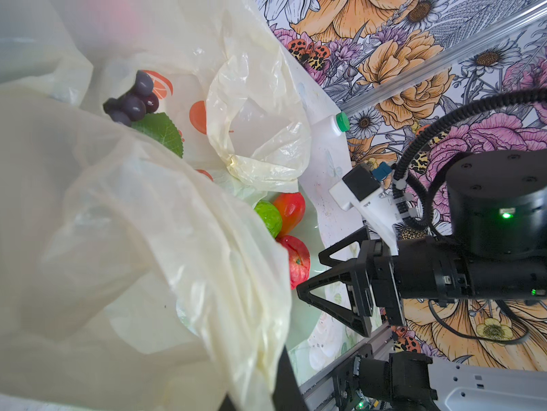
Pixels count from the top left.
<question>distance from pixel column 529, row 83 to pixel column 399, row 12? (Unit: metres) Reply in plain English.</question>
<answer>Roughly 0.392 metres in a straight line.</answer>
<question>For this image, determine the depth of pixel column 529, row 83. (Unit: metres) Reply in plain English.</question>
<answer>The camera is 0.637 metres from pixel column 529, row 83.</answer>
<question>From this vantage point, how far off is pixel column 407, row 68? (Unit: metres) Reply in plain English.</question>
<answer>Estimated at 0.790 metres.</answer>
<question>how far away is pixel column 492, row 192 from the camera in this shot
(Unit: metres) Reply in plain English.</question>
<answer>Maybe 0.164 metres.</answer>
